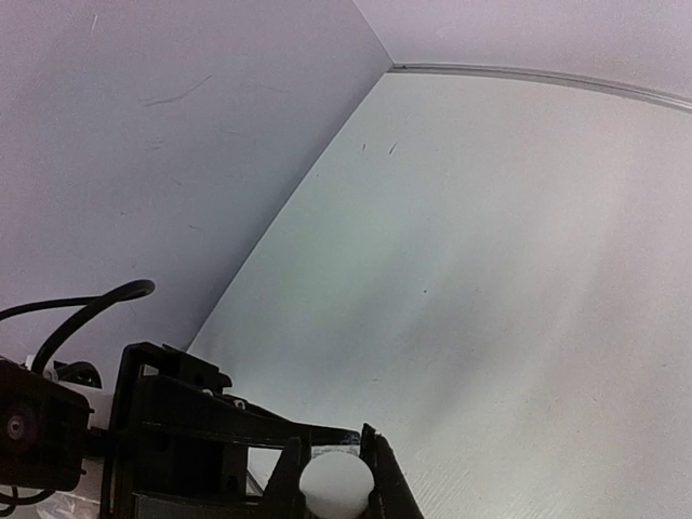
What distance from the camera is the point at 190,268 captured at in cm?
62.4

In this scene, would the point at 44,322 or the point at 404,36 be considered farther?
the point at 404,36

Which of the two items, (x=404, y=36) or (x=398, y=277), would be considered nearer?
(x=398, y=277)

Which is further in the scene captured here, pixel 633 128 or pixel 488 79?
pixel 488 79

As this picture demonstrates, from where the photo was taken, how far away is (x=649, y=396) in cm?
24.0

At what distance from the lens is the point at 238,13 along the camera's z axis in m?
0.51

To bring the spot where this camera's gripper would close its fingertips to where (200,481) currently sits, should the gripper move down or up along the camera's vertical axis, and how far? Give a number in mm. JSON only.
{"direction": "down", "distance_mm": 45}

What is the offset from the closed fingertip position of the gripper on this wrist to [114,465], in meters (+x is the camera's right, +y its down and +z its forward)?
(-0.093, 0.032, 0.023)

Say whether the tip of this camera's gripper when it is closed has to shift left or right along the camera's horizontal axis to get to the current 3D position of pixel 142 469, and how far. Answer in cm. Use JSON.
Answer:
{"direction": "left", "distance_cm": 7.8}

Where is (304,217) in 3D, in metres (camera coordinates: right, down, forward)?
(-0.057, -0.072, 0.623)

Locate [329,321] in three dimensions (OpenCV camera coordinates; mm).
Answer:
(-12, 81, 490)

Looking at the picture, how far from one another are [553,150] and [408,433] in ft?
1.26

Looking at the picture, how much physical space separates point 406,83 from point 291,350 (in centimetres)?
52.1

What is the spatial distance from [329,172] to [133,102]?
1.147 feet

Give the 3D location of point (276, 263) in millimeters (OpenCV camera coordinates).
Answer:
(-102, 4, 609)

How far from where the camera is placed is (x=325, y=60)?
64.2 cm

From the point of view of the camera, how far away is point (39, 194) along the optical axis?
1.382 feet

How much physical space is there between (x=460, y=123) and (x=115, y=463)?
570mm

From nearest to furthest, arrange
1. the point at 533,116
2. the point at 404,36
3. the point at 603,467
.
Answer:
the point at 603,467 → the point at 533,116 → the point at 404,36

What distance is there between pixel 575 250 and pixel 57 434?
1.427ft

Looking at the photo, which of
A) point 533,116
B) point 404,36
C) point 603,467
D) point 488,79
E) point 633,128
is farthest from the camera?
point 404,36

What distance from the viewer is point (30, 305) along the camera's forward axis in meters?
0.45

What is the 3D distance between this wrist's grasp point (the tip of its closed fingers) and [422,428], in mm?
302

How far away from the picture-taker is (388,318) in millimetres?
442

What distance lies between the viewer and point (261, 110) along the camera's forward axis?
60.4 cm

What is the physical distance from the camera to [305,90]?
641 millimetres
